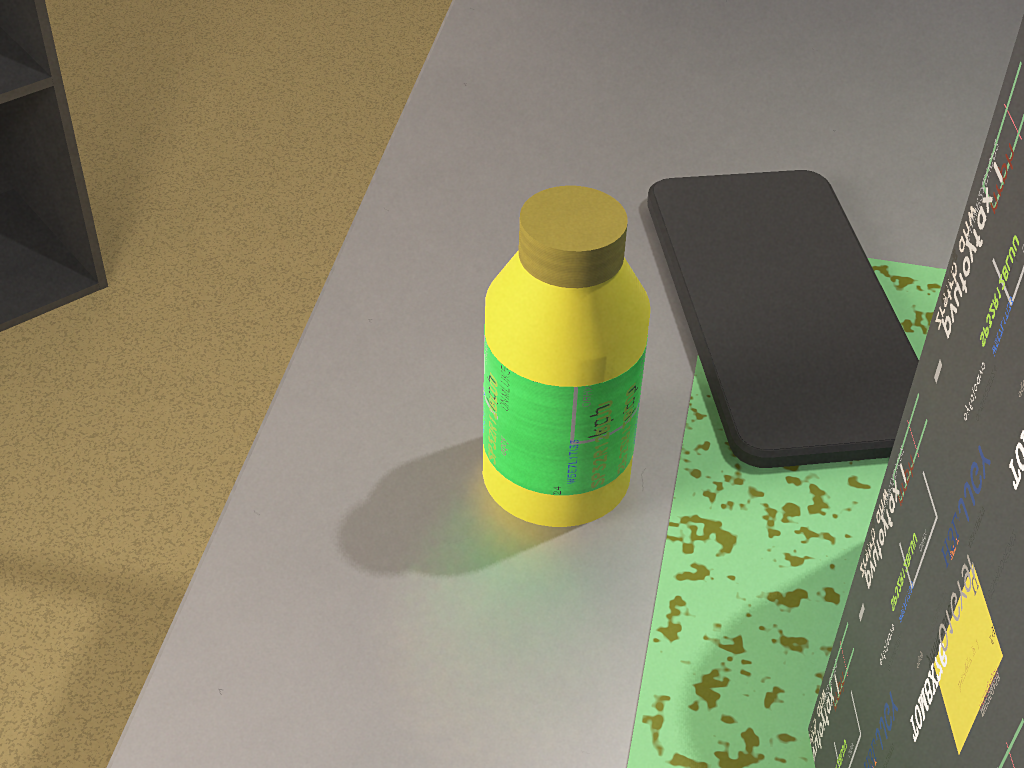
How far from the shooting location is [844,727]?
1.182ft

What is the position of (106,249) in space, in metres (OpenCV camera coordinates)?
(-0.555, -0.184, 1.962)

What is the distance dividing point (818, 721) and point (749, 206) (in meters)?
0.237

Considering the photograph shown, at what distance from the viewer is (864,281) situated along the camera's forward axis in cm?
52.9

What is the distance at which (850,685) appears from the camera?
1.164ft

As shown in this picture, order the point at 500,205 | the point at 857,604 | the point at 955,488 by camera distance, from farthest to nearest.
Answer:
1. the point at 500,205
2. the point at 857,604
3. the point at 955,488

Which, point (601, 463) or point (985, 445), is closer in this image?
point (985, 445)

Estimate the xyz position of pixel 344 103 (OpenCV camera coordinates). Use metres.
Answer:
(-0.261, -0.438, 2.237)

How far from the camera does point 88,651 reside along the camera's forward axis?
4.875 feet

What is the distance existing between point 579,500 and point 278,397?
115 millimetres

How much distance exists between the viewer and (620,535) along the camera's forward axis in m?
0.450

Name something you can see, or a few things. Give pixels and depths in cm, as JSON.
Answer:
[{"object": "bottle", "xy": [564, 362], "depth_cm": 40.3}]

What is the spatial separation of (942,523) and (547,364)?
0.144 metres

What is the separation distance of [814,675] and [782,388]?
111 mm

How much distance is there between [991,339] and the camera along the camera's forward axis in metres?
0.260

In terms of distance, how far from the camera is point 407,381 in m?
0.498

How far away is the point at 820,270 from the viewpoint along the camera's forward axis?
0.533 metres

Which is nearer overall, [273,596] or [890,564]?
[890,564]
